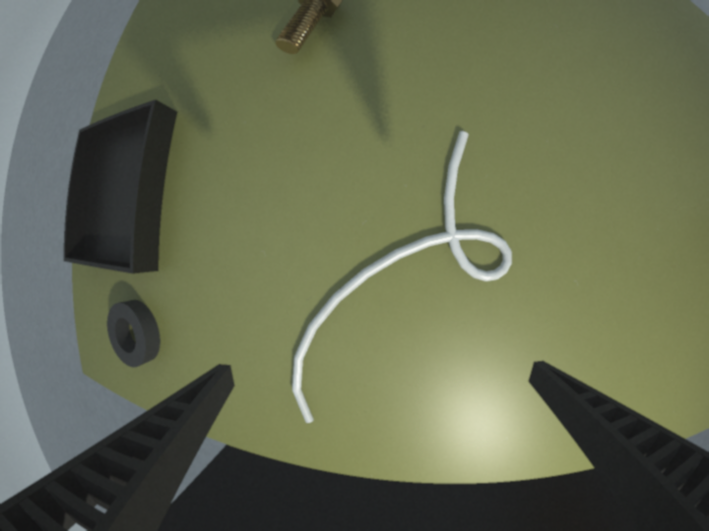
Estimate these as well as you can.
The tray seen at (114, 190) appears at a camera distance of 21.2 centimeters.
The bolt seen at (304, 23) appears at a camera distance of 15.9 centimeters.
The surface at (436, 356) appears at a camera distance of 18.2 centimeters.
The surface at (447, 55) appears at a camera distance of 16.8 centimeters.
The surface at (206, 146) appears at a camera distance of 19.8 centimeters.
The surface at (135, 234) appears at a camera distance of 18.0 centimeters.
